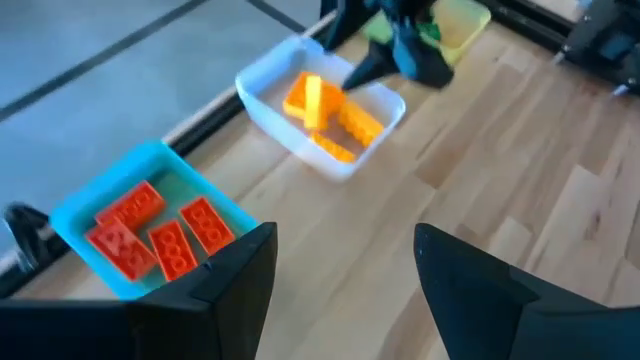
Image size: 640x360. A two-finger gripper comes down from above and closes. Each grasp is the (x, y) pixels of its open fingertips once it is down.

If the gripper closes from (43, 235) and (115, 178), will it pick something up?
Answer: No

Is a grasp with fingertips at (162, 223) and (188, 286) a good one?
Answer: Yes

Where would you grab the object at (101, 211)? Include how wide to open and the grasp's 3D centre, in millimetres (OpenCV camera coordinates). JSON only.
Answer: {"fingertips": [[96, 284], [164, 222]], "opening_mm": 88, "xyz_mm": [-204, 74, 346]}

